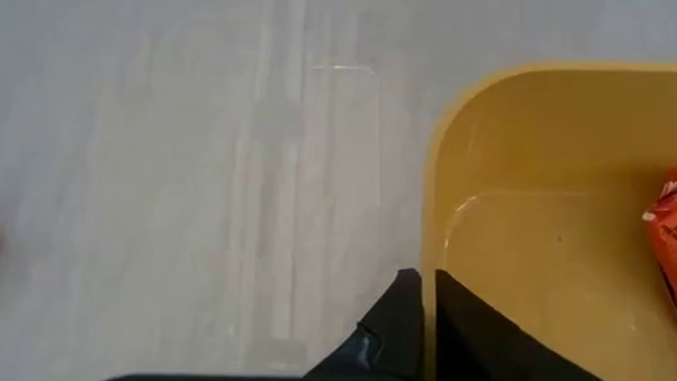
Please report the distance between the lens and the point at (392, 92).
The distance from the camera to the point at (392, 92) comes out to 169 mm.

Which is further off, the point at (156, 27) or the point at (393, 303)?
Between the point at (393, 303) and the point at (156, 27), the one that lies farther from the camera is the point at (156, 27).

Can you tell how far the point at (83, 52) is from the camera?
Relative to the camera, the point at (83, 52) sits at a depth of 188 mm.

